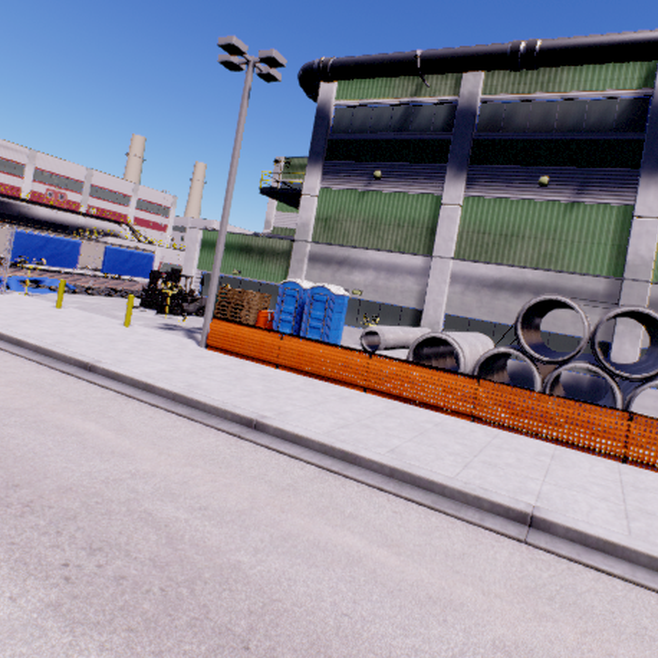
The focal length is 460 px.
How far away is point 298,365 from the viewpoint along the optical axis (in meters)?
13.8

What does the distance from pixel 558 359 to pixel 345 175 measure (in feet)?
50.4

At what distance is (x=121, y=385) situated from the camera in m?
10.7

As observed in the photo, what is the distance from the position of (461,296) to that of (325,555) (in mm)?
16809

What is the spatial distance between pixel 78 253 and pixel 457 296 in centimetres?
2558

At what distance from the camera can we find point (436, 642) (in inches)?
164

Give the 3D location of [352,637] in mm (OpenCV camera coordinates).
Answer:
(234, 2617, 4152)

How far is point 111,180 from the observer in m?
77.4

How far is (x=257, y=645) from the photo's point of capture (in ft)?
13.0

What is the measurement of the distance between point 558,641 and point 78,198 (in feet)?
274

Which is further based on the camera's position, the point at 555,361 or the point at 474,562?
the point at 555,361

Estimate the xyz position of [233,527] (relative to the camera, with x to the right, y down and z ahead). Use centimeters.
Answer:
(-106, 227, 566)

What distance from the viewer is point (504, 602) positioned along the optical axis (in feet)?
15.8

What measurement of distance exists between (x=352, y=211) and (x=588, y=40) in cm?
1255

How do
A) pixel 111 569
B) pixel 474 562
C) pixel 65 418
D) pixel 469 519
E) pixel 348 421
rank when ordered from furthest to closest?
pixel 348 421 → pixel 65 418 → pixel 469 519 → pixel 474 562 → pixel 111 569

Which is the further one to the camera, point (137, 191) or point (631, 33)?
point (137, 191)

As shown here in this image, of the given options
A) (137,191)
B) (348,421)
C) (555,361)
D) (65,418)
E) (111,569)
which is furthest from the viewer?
(137,191)

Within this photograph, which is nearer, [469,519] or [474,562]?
[474,562]

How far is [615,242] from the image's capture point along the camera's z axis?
17122 millimetres

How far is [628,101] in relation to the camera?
16.9 metres

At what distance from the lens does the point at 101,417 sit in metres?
8.77

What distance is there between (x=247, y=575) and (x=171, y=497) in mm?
1817

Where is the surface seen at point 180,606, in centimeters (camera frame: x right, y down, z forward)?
(-124, 236, 431)
